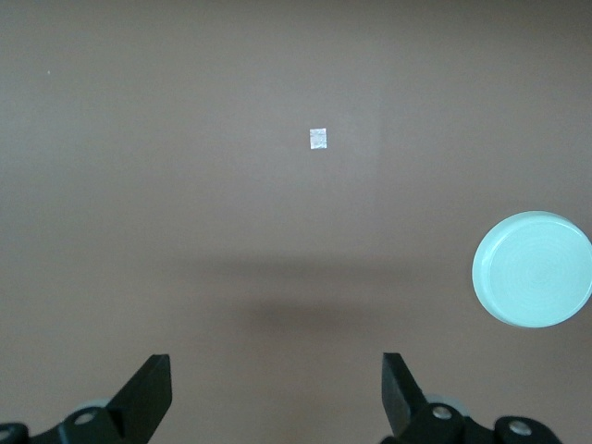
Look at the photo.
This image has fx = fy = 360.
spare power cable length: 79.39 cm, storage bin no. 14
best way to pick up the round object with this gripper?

Pinch it gently by the rim and keep it level as you lift.

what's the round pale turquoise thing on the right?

a plate or shallow dish

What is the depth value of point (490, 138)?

0.520 meters.

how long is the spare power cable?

79.39 cm

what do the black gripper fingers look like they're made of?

probably black plastic or painted metal

